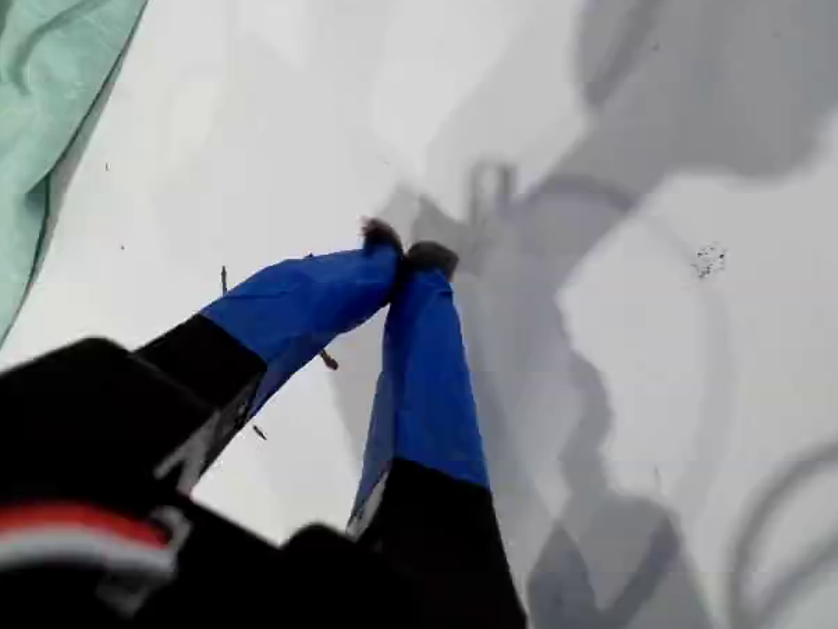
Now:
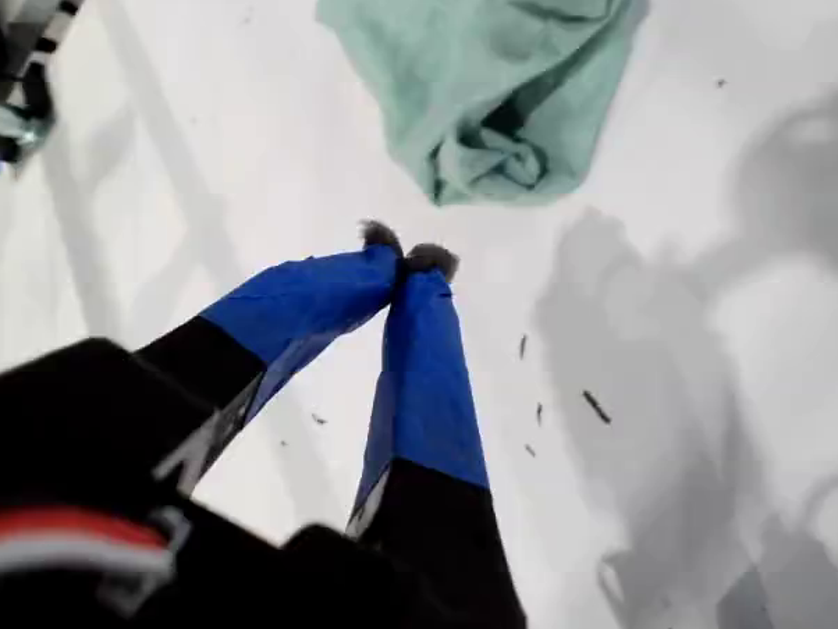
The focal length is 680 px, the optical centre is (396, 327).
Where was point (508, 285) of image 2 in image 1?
[146, 256]
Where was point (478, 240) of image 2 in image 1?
[101, 208]
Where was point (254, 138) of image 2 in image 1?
out of view
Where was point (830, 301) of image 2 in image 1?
[447, 173]
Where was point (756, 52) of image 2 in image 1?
out of view
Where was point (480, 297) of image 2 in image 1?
[124, 278]
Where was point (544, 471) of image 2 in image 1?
[247, 471]
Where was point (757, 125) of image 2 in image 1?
out of view
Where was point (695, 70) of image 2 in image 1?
out of view
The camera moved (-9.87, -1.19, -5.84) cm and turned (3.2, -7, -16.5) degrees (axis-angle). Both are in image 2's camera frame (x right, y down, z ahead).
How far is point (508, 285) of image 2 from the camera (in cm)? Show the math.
Same point in image 1: (146, 256)
Lens distortion: small
Corrected for the turn = (146, 256) rotated by (-3.2, 7, 16.5) degrees = (260, 242)
Disparity in x = 260 - 508 = -248 px
Pixels from centre = 260 - 396 = -136 px
Depth = (focal length × move right - pixels from centre × move ahead) / disparity = (680 × (-9.87) - (-136) × (-5.84)) / (-248) = (-6711.6 - 794.24) / (-248) = -7505.84 / (-248) = 30.3 cm
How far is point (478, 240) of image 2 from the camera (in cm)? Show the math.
Same point in image 1: (101, 208)
Lens distortion: small
Corrected for the turn = (101, 208) rotated by (-3.2, 7, 16.5) degrees = (234, 187)
Disparity in x = 234 - 478 = -244 px
Pixels from centre = 234 - 396 = -162 px
Depth = (focal length × move right - pixels from centre × move ahead) / disparity = (680 × (-9.87) - (-162) × (-5.84)) / (-244) = (-6711.6 - 946.08) / (-244) = -7657.68 / (-244) = 31.4 cm
